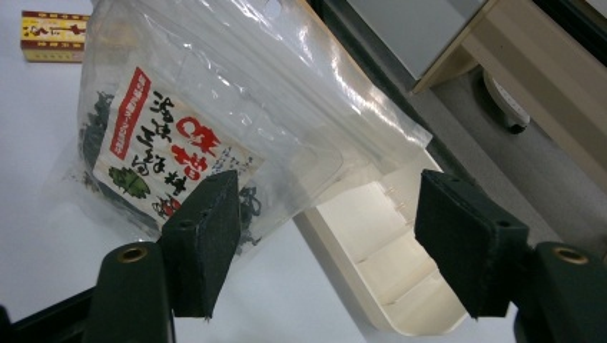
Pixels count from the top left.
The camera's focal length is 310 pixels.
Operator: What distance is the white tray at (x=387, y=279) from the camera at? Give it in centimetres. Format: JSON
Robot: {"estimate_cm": 37}
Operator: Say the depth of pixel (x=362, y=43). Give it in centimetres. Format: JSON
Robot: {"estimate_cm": 163}
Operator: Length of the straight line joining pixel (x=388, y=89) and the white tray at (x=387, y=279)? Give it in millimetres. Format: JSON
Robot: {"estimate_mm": 1303}
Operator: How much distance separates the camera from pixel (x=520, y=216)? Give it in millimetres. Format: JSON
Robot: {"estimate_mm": 1366}
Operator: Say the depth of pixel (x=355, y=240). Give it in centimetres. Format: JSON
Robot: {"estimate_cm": 38}
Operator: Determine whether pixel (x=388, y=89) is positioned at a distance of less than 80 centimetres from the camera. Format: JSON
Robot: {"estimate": false}
